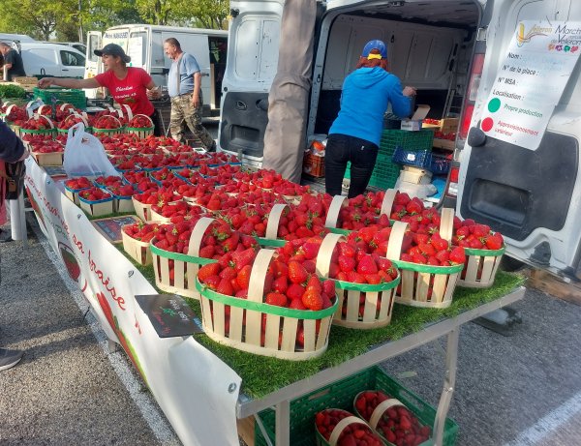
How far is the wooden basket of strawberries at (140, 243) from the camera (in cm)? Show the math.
Endpoints: (141, 221), (141, 265)
Real size ≈ 22.6 cm
Size in pixels = 265 - 221 = 44 px
Focal length ≈ 480 px
Depth = focal length * real size / size in pixels = 480 * 22.6 / 44 = 246.5 cm
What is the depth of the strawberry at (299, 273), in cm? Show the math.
Endpoints: (296, 260), (296, 283)
Real size ≈ 8.4 cm
Size in pixels = 283 - 260 = 23 px
Depth = focal length * real size / size in pixels = 480 * 8.4 / 23 = 175.3 cm
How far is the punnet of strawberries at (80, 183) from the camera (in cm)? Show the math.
Endpoints: (64, 185), (92, 182)
Real size ≈ 20.0 cm
Size in pixels = sqrt((92 - 64)^2 + (185 - 182)^2) = 28 px
Depth = focal length * real size / size in pixels = 480 * 20.0 / 28 = 342.9 cm
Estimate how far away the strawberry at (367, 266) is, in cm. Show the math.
Endpoints: (356, 268), (377, 268)
Real size ≈ 8.4 cm
Size in pixels = 377 - 356 = 21 px
Depth = focal length * real size / size in pixels = 480 * 8.4 / 21 = 192.0 cm
